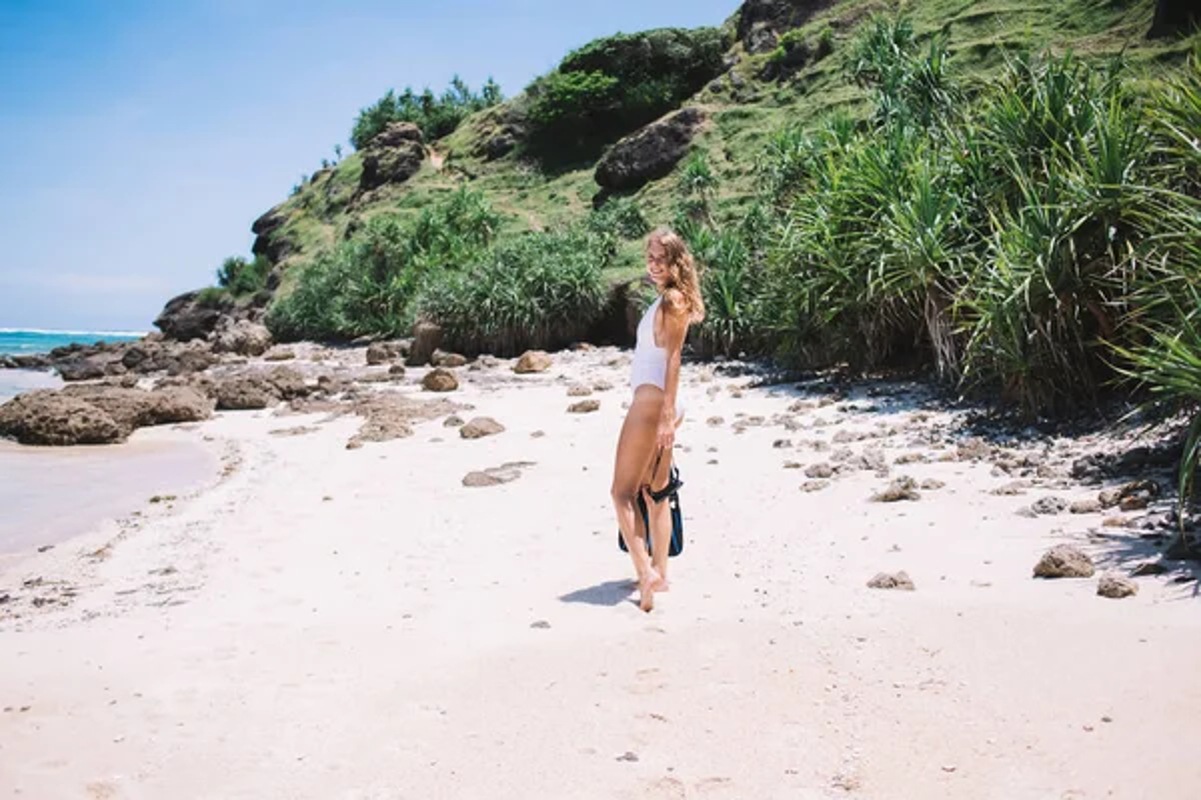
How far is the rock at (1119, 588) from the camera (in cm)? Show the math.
Opposite edges: (1096, 586), (1138, 588)
Physical size ≈ 17.0 cm
Size in the image = sqrt((1138 - 1096)^2 + (588 - 586)^2) = 42 px
Focal length ≈ 950 px
Depth = focal length * physical size / size in the image = 950 * 17.0 / 42 = 384.5 cm
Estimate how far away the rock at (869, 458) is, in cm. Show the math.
Opposite edges: (854, 460), (886, 460)
Physical size ≈ 23.0 cm
Size in the image = 886 - 854 = 32 px
Depth = focal length * physical size / size in the image = 950 * 23.0 / 32 = 682.8 cm
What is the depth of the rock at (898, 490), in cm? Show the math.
Opposite edges: (871, 498), (919, 493)
Physical size ≈ 30.0 cm
Size in the image = sqrt((919 - 871)^2 + (498 - 493)^2) = 48 px
Depth = focal length * physical size / size in the image = 950 * 30.0 / 48 = 593.8 cm
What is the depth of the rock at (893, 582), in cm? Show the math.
Opposite edges: (866, 582), (915, 585)
Physical size ≈ 22.2 cm
Size in the image = sqrt((915 - 866)^2 + (585 - 582)^2) = 49 px
Depth = focal length * physical size / size in the image = 950 * 22.2 / 49 = 430.4 cm
